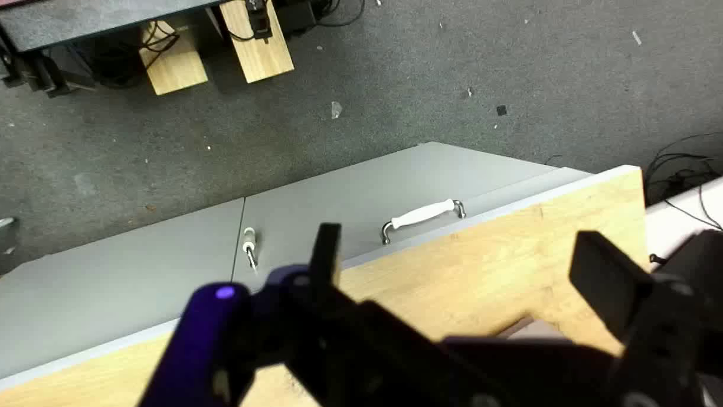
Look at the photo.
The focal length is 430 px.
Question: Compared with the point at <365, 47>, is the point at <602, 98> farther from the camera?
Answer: yes

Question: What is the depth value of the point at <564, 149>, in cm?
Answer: Approximately 127.9 centimeters.

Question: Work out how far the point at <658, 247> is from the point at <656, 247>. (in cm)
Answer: Just about 0.4 centimeters.

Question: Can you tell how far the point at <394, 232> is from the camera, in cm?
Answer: That's 55.5 centimeters.

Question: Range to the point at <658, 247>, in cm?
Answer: I'd estimate 73.1 centimeters.

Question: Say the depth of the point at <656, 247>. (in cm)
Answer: Close to 73.2 centimeters.

